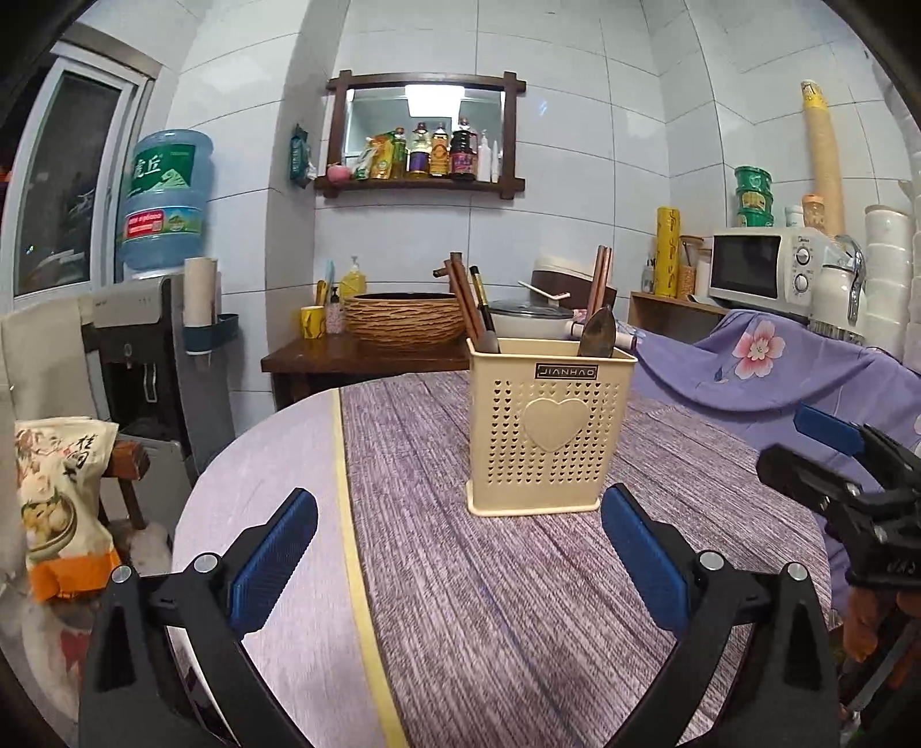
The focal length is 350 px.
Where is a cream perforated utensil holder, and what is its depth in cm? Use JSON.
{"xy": [549, 434], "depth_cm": 28.8}
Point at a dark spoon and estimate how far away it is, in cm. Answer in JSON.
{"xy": [596, 334], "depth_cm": 31.2}
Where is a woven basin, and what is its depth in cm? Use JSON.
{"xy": [406, 320], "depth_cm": 88.5}
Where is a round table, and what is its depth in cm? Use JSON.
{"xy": [518, 603], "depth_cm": 21.5}
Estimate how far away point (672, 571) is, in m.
0.06
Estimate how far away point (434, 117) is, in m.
1.07
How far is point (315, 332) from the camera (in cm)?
111.7
